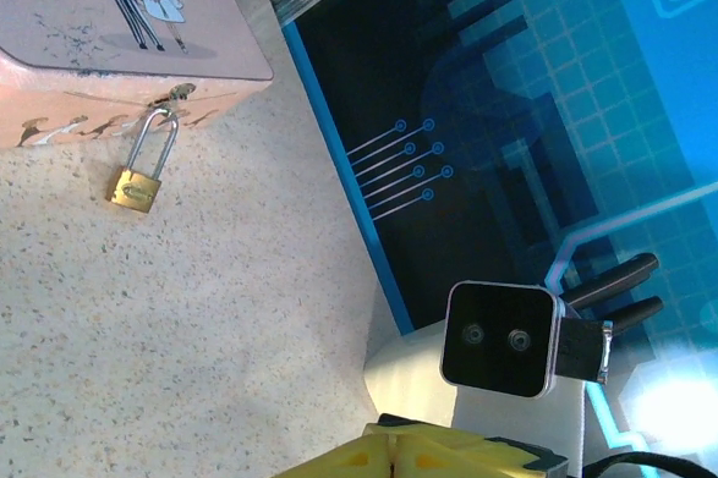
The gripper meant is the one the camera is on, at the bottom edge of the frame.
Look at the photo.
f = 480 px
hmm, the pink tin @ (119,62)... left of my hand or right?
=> left
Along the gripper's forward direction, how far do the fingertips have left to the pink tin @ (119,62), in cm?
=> approx. 21.8 centimeters
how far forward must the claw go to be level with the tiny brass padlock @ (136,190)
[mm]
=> approx. 250 millimeters
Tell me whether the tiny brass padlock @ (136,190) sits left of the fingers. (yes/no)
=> yes
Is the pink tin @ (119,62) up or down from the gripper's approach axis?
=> up
